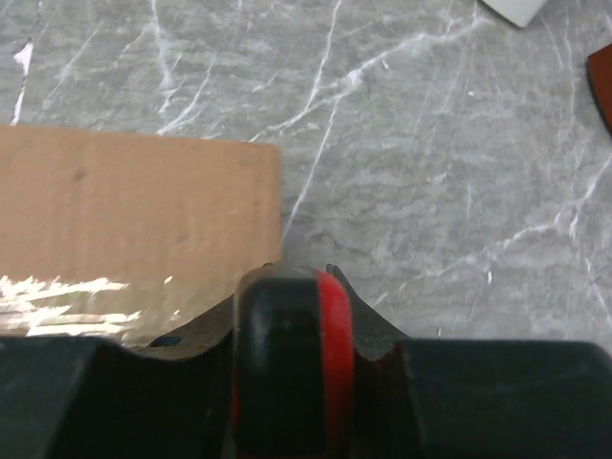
The distance between the lens and the point at x=463, y=75 is 0.317 m.
The distance between the lens and the point at x=278, y=17 is 0.296 m.
The distance between the lens and the point at x=532, y=300 is 0.287 m.
